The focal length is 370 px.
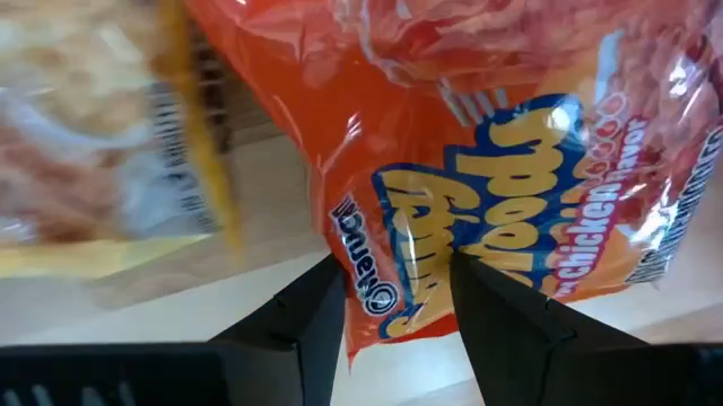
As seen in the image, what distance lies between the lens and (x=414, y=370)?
15.6 centimetres

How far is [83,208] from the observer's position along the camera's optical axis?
0.073 metres

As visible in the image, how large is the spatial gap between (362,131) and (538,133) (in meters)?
0.042

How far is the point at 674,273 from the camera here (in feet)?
0.506

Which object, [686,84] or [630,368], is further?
[686,84]

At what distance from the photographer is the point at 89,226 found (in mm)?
75

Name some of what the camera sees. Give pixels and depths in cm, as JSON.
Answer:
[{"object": "yellow packet", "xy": [102, 134], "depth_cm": 6.9}, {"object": "red Maruchan chicken packet", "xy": [496, 169], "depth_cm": 9.0}]

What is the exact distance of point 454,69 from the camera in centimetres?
7.9

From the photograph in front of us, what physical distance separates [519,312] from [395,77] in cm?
5.4

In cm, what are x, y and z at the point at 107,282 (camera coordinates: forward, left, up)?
(12.2, 8.6, -2.5)

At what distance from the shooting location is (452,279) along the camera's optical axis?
104 millimetres

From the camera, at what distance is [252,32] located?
72 mm

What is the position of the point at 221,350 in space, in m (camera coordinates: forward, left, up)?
(0.035, 0.014, -0.014)

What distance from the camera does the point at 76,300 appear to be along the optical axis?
0.123 m

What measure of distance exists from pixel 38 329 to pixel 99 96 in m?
0.108

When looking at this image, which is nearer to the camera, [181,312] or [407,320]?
[407,320]

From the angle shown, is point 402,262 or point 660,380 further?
point 402,262

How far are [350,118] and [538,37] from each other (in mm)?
44
